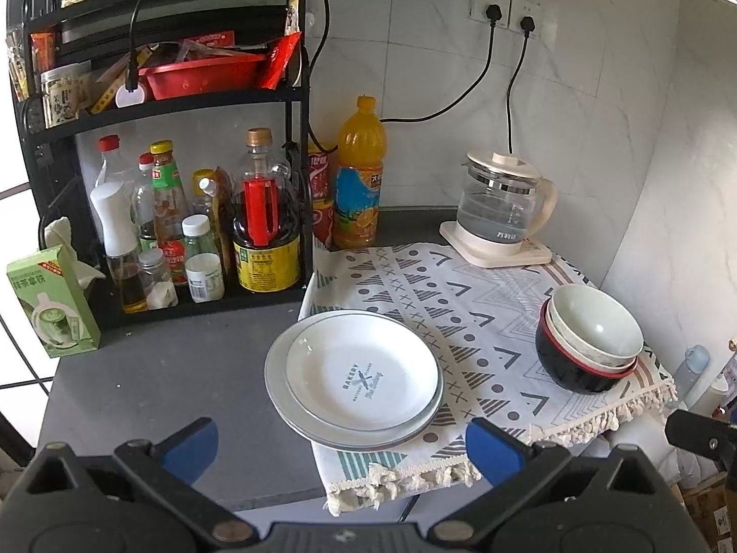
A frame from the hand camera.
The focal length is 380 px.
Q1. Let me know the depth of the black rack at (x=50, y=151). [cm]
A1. About 39.9 centimetres

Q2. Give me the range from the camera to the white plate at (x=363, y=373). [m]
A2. About 0.455 metres

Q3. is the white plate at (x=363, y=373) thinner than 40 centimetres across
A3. Yep

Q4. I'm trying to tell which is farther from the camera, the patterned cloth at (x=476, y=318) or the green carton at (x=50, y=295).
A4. The patterned cloth

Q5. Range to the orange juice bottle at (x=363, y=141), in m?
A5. About 0.562 metres

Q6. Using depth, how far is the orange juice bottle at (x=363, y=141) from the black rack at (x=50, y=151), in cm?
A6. About 50.9 centimetres

